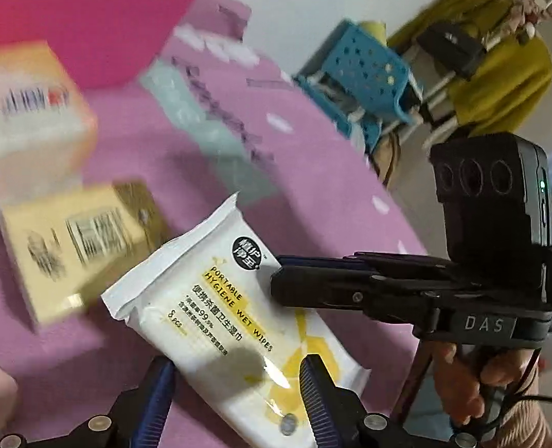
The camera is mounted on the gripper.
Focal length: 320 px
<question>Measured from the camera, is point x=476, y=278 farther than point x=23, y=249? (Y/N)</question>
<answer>Y</answer>
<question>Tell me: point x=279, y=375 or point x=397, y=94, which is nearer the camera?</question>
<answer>point x=279, y=375</answer>
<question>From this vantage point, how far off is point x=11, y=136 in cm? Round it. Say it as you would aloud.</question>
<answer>eight centimetres</answer>
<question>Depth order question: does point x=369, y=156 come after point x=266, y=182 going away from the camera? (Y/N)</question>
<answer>Y</answer>
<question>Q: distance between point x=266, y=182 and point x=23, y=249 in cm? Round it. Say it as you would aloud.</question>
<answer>nineteen centimetres</answer>
